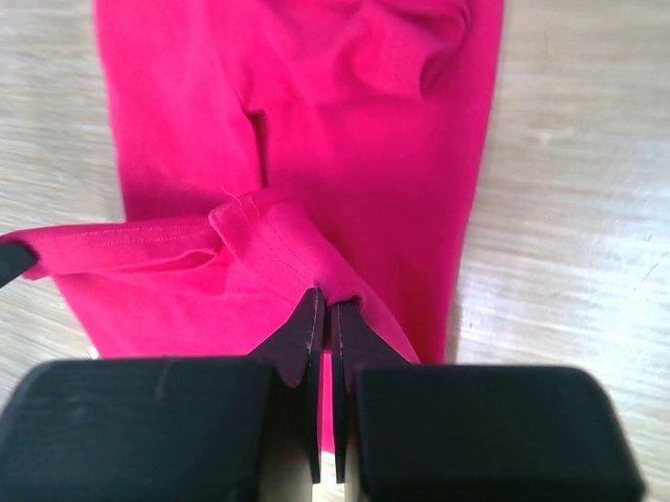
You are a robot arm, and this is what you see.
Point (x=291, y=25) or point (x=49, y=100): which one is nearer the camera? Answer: Point (x=291, y=25).
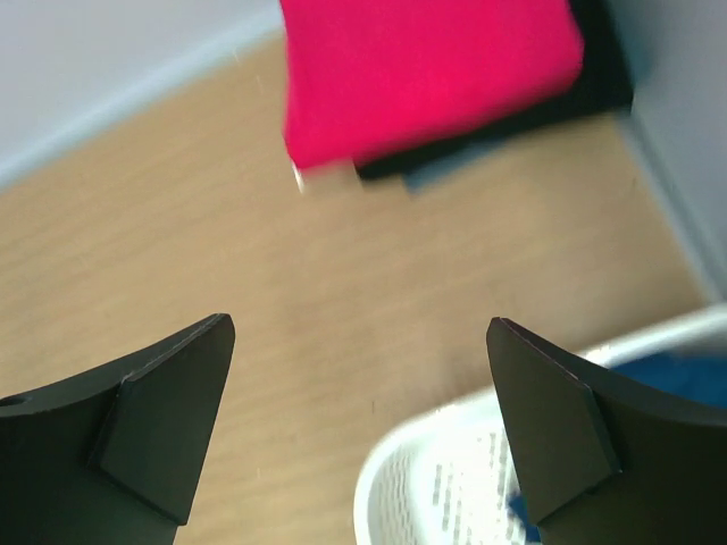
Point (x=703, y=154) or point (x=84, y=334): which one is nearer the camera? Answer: Point (x=703, y=154).
